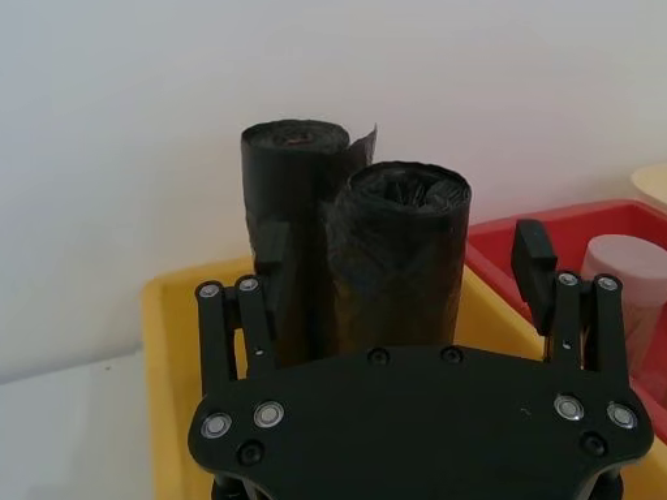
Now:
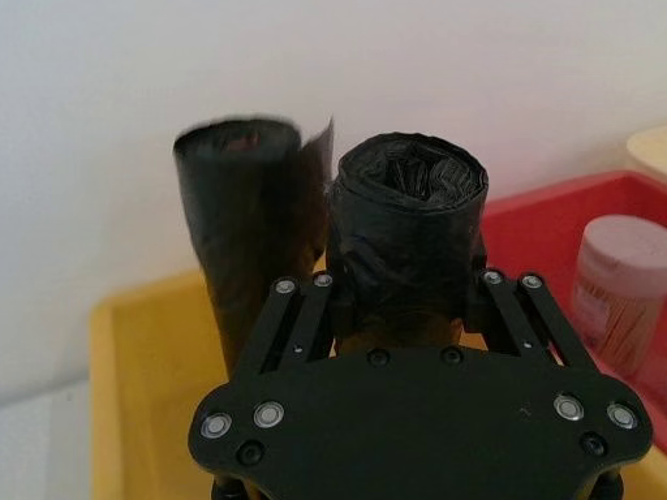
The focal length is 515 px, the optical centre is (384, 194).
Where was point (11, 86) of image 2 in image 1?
[101, 84]
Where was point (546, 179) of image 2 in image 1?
[555, 204]
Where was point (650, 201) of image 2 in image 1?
[651, 227]
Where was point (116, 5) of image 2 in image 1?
[194, 22]
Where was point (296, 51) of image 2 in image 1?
[339, 70]
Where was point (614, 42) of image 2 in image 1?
[622, 81]
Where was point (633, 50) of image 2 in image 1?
[640, 90]
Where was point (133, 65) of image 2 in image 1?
[202, 73]
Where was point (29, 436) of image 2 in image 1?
[78, 399]
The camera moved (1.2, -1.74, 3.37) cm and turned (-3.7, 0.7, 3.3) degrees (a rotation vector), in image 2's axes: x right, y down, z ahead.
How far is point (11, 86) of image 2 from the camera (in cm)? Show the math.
Same point in image 1: (101, 84)
Lens distortion: small
Without the rotation = (101, 84) rotated by (3.7, -0.7, -3.3) degrees = (81, 65)
Shift in x = 81 - 11 = 70 px
Pixels from centre = 81 - 384 = -303 px
Depth = (focal length * move right - pixels from centre * move ahead) / shift = (515 * 1.2 - (-303) * 3.37) / 70 = (618 - (-1021.11)) / 70 = 1639.11 / 70 = 23.4 cm
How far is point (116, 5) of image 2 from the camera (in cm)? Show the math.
Same point in image 1: (194, 22)
Lens distortion: small
Without the rotation = (194, 22) rotated by (3.7, -0.7, -3.3) degrees = (171, -5)
Shift in x = 171 - 116 = 55 px
Pixels from centre = 171 - 384 = -213 px
Depth = (focal length * move right - pixels from centre * move ahead) / shift = (515 * 1.2 - (-213) * 3.37) / 55 = (618 - (-717.81)) / 55 = 1335.81 / 55 = 24.3 cm
